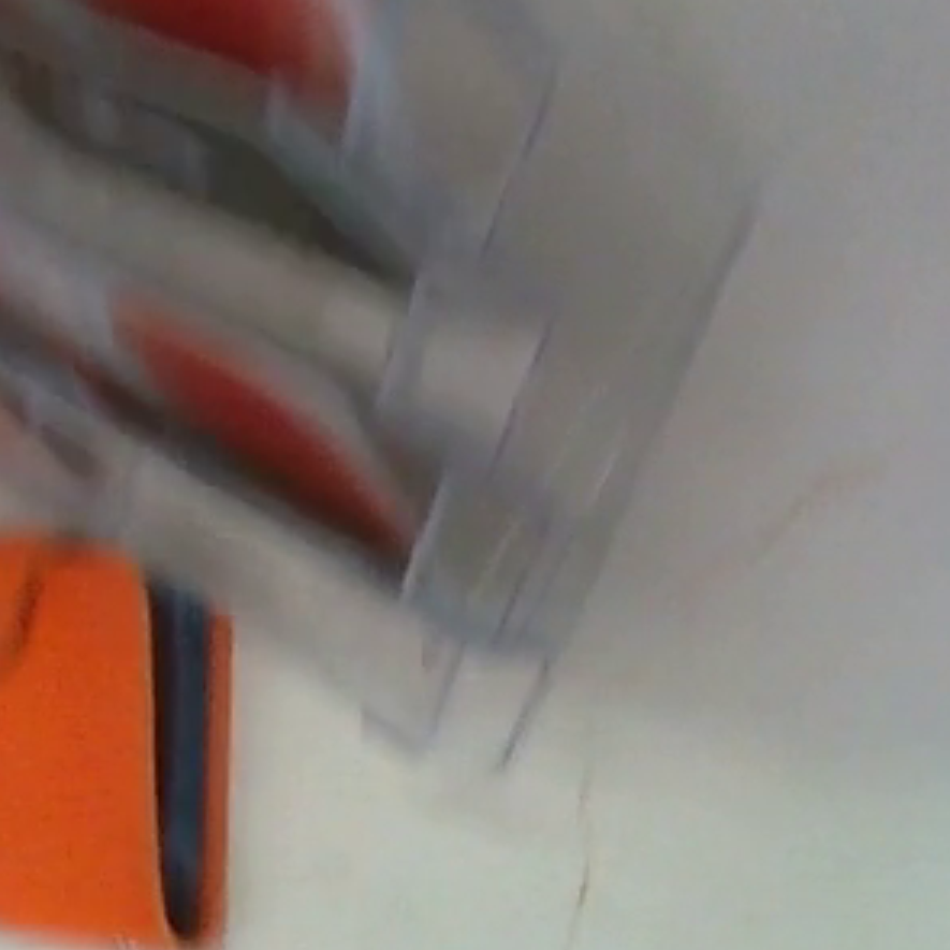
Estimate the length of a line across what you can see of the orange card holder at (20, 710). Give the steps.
Real span ≈ 7.6 cm
Opposite edges: (19, 536), (19, 929)
Apparent span = 929 − 536 = 393 px
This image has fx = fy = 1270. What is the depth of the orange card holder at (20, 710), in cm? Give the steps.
Distance = focal length × real span ÷ apparent span = 1270 × 7.6 ÷ 393 = 24.6 cm
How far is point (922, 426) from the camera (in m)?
0.18
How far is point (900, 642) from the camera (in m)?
0.18
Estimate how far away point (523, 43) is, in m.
0.22
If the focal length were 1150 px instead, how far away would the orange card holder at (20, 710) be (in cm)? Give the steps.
Distance = focal length × real span ÷ apparent span = 1150 × 7.6 ÷ 393 = 22.2 cm
